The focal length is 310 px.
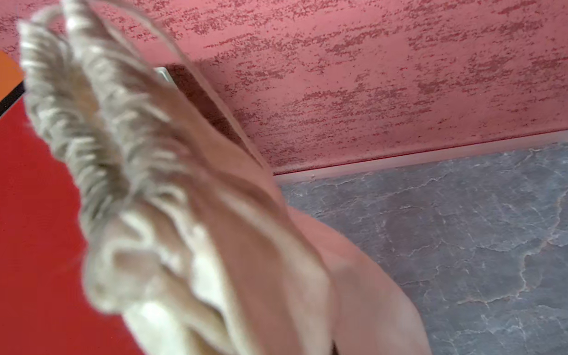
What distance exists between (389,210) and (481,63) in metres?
0.215

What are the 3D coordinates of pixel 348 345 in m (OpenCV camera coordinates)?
(0.016, 0.038, 0.079)

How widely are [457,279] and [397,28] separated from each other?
0.939ft

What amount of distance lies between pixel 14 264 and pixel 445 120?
0.496 metres

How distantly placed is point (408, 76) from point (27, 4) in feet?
1.423

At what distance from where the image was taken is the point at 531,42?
34.5cm

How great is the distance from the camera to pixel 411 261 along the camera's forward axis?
15.80 inches

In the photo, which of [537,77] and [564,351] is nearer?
[564,351]

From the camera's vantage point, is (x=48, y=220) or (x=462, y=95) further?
(x=462, y=95)

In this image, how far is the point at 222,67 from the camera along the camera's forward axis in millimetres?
372

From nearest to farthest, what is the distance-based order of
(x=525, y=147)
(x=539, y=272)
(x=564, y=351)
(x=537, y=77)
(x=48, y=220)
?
(x=48, y=220)
(x=564, y=351)
(x=539, y=272)
(x=537, y=77)
(x=525, y=147)

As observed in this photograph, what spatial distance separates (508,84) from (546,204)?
0.154m

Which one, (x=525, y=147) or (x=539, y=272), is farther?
(x=525, y=147)

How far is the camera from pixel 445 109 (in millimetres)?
428

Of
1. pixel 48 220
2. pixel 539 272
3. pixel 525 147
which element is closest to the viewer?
pixel 48 220

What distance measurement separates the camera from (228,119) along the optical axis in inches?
17.35

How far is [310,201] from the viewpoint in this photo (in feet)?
1.584

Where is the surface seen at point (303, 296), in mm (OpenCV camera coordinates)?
(4, 24, 71)

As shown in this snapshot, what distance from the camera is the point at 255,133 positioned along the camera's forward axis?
467mm

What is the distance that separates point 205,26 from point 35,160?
0.648 ft

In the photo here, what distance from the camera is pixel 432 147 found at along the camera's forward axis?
49.2 centimetres

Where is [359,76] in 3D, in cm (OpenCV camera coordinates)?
(9.7, -12.2, 38.4)

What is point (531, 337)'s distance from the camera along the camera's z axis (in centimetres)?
33.1
